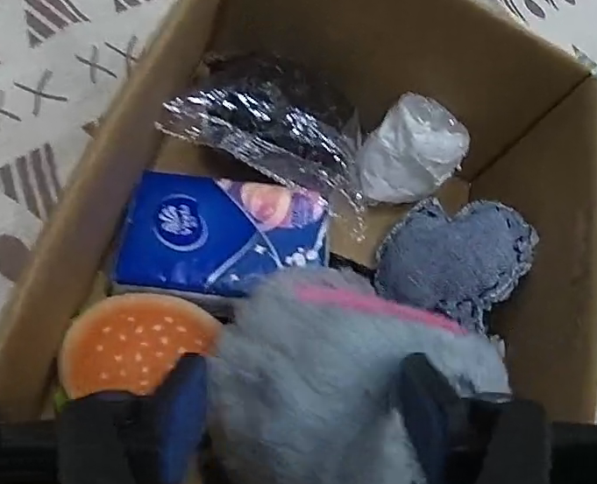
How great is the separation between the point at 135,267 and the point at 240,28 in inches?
4.72

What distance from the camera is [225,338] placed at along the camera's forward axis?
189 millimetres

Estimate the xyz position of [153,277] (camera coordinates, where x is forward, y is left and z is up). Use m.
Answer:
(0.214, 0.048, -0.012)

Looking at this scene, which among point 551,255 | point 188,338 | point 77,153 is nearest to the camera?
point 188,338

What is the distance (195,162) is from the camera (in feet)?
0.876

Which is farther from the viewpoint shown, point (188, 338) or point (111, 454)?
point (188, 338)

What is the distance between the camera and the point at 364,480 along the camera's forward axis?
0.151 metres

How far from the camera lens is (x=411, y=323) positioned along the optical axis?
170 millimetres

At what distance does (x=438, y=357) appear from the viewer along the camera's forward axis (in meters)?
0.164

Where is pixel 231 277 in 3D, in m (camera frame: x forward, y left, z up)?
(0.217, 0.022, -0.012)

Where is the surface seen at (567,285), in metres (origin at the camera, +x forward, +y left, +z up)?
(0.210, -0.092, -0.016)

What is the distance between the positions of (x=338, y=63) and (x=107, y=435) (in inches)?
8.63

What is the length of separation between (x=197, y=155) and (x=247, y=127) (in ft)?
0.122

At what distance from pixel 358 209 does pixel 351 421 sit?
0.104 meters

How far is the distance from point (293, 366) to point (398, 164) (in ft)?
0.412

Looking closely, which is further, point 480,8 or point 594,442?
point 480,8

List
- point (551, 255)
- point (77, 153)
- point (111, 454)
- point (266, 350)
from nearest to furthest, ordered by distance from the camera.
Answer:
point (111, 454) < point (266, 350) < point (551, 255) < point (77, 153)

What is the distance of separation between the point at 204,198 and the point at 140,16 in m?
0.114

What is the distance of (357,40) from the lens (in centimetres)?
26.3

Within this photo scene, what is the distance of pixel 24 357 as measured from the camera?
0.150 metres

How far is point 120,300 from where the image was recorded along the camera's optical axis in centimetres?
20.4

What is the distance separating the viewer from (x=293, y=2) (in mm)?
255
